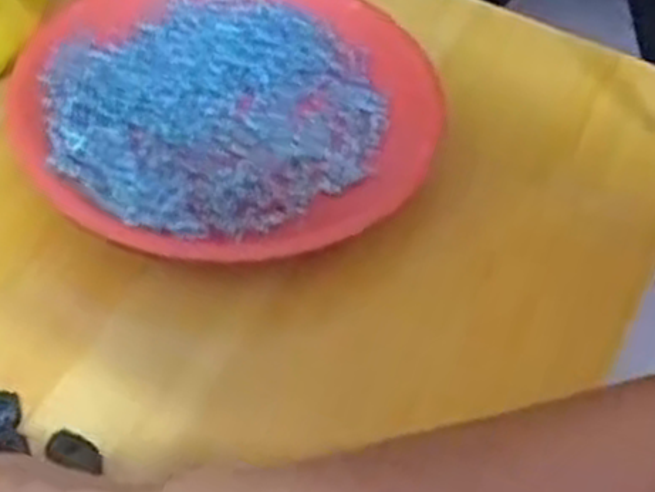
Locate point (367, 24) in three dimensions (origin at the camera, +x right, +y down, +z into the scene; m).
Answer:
(0.020, -0.111, 0.569)

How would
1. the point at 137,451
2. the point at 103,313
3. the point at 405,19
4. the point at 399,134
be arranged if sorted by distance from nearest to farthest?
the point at 137,451
the point at 103,313
the point at 399,134
the point at 405,19

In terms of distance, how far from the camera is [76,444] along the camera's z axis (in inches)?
16.22

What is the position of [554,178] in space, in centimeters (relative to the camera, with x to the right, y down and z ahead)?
(10.7, -3.2, 54.7)

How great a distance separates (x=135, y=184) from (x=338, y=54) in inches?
5.30

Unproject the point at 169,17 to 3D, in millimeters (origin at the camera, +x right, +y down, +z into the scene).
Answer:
(-78, -113, 551)

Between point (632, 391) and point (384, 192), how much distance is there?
0.177m

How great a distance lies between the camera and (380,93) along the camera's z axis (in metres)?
0.548

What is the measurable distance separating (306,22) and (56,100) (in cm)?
13.4

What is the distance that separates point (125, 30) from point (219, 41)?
4.9cm

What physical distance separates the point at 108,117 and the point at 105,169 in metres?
0.039

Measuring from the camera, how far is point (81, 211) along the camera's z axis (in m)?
0.465

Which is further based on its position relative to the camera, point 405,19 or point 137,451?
point 405,19

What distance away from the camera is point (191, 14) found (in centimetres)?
55.1

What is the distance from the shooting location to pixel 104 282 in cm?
49.3

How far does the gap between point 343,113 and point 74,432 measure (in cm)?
20.9

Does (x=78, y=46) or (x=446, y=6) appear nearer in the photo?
(x=78, y=46)

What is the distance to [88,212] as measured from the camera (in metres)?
0.465

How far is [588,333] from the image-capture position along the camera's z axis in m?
0.526

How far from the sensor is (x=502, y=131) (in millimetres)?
561

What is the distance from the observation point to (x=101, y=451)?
416mm

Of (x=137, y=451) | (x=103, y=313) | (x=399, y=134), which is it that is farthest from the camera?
(x=399, y=134)

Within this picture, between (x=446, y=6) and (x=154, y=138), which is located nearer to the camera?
(x=154, y=138)
